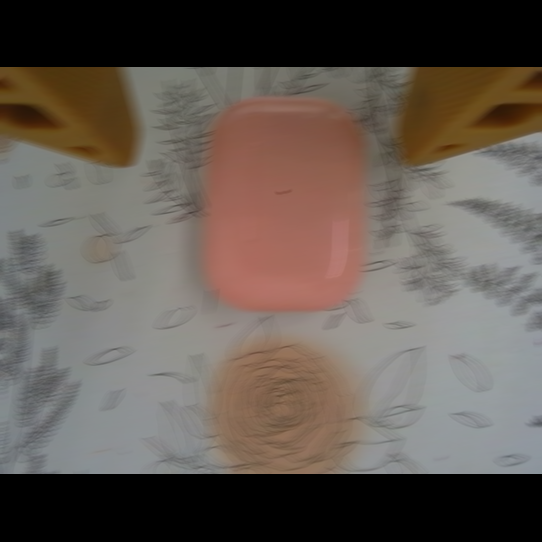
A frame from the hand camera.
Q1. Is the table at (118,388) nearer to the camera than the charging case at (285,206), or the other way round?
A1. The charging case.

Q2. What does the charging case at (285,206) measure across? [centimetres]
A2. Approximately 4.3 cm.

